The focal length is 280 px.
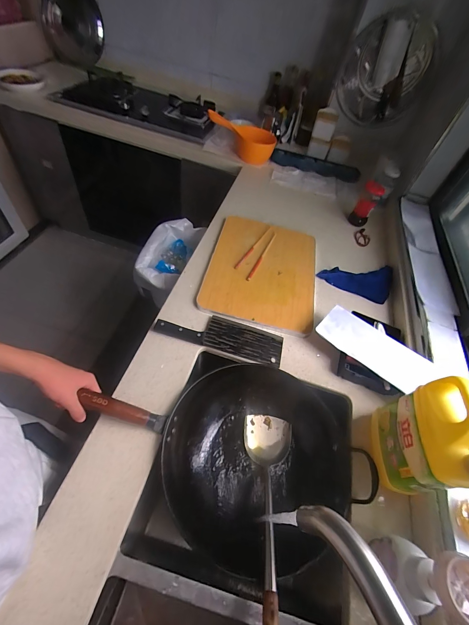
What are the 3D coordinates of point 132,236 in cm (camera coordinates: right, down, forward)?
(-62.1, -46.5, 171.0)

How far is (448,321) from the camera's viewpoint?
0.71 m

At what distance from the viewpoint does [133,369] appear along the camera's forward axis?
575 millimetres

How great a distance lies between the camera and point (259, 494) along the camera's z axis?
0.56 metres

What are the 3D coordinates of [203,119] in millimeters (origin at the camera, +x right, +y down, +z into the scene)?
(-146, -909, 1318)

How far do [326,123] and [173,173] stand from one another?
72.8 centimetres

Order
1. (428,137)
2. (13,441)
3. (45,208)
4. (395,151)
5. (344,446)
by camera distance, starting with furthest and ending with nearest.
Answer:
(45,208)
(395,151)
(428,137)
(344,446)
(13,441)

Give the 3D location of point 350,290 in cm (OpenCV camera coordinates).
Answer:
(34.2, -6.5, 82.8)

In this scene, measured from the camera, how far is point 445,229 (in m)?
0.98

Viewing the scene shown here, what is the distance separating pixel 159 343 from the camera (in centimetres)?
62.5

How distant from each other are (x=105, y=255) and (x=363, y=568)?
2.00 m

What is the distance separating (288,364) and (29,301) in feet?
5.67

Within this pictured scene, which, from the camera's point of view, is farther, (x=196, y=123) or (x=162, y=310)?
(x=196, y=123)

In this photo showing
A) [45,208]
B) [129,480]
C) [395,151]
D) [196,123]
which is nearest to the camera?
[129,480]

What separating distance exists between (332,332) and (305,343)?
73 mm

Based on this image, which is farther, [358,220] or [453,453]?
[358,220]

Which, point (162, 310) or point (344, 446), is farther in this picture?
point (162, 310)

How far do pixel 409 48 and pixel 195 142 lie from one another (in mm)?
915

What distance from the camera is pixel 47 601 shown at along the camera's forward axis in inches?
14.66

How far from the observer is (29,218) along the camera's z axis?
1.68 m

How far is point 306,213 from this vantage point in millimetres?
1101

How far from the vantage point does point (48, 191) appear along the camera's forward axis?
1.57 meters

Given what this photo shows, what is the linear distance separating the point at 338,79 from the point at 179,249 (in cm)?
121.0
